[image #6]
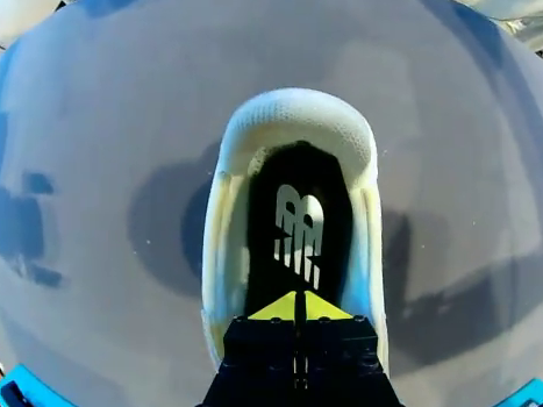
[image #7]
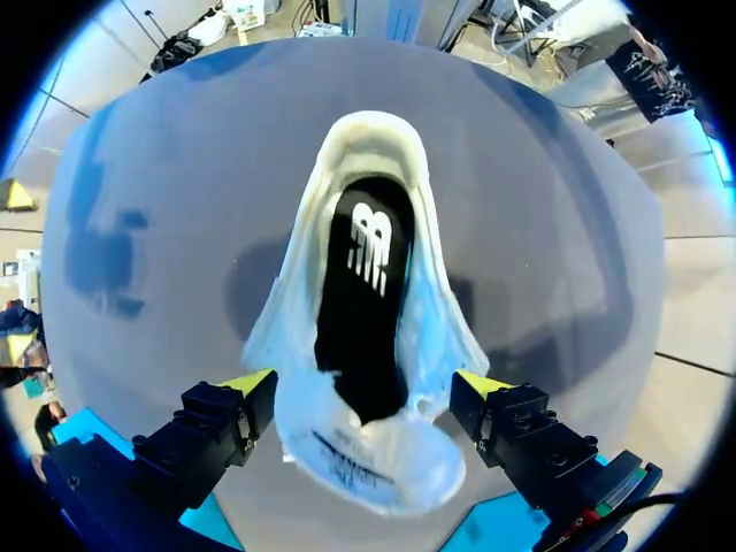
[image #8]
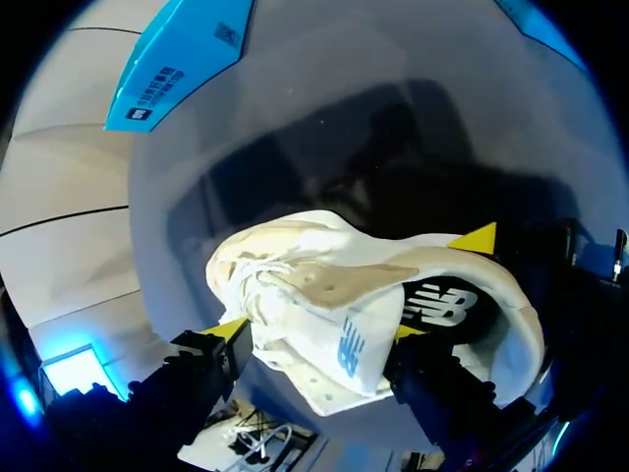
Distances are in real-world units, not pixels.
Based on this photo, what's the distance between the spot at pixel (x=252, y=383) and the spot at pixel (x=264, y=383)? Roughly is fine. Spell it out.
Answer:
four centimetres
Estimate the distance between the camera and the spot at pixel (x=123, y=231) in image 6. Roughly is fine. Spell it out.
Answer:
eighteen centimetres
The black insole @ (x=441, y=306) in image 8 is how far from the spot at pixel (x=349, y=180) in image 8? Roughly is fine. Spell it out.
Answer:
thirteen centimetres
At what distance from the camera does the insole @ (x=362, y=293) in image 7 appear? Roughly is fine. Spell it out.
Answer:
sixteen centimetres
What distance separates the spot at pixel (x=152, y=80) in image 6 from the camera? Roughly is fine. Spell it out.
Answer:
eighteen centimetres
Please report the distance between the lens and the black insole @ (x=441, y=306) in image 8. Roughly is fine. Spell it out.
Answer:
twelve centimetres
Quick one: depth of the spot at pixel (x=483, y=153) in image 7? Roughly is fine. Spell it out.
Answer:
twenty-one centimetres
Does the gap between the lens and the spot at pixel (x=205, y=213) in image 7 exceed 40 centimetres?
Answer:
no
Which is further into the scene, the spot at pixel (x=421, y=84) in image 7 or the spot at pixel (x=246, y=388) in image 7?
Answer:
the spot at pixel (x=421, y=84) in image 7
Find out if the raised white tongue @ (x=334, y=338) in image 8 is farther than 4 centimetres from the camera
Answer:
yes
